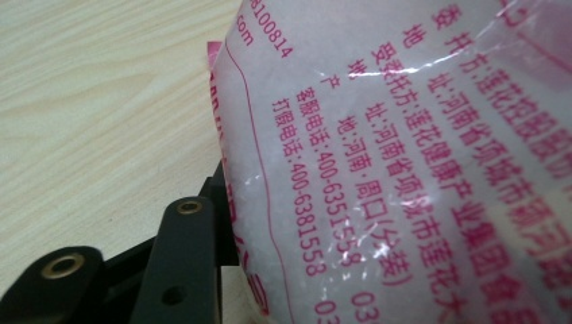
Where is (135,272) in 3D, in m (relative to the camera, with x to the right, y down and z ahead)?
(-0.036, 0.026, 0.070)

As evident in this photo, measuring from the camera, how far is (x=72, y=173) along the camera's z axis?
0.12m

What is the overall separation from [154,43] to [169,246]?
131 millimetres

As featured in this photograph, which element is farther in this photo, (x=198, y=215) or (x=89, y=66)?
(x=89, y=66)

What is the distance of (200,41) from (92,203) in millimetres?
97

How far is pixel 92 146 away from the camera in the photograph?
0.12 m

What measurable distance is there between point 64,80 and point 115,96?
0.097ft

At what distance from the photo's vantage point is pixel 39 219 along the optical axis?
0.11 m

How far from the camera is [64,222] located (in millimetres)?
108

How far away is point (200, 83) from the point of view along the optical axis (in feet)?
0.47

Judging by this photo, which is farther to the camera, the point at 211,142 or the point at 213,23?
the point at 213,23

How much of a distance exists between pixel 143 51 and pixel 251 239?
0.13 meters

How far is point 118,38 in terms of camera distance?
157mm

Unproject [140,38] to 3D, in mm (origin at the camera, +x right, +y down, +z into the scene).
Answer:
(-79, -67, 158)

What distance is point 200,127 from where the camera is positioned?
13.0 centimetres

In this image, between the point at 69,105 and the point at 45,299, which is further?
the point at 69,105

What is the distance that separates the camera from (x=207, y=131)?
0.423 ft

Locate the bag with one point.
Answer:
(406, 150)
